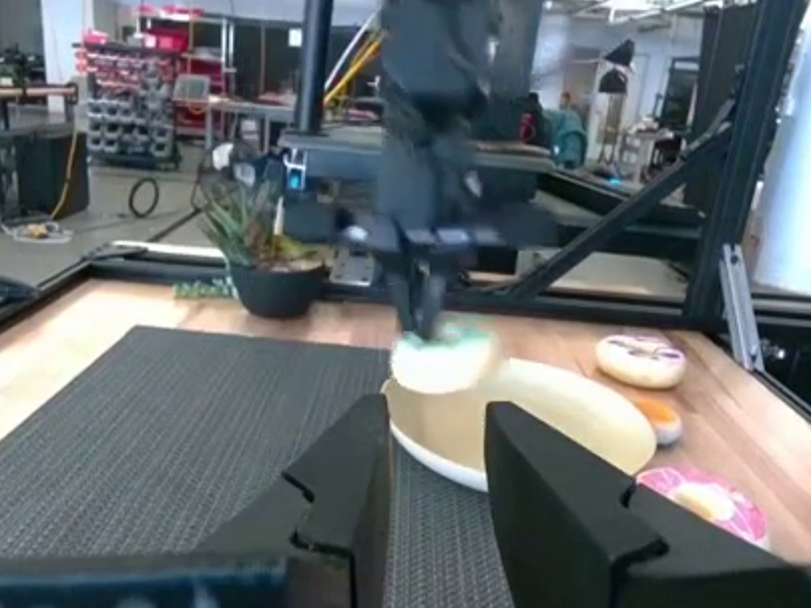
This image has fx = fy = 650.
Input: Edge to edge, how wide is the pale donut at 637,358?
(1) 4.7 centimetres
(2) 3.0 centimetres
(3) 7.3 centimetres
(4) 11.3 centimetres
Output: 3
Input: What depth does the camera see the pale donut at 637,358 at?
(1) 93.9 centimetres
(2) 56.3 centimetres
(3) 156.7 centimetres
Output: 2
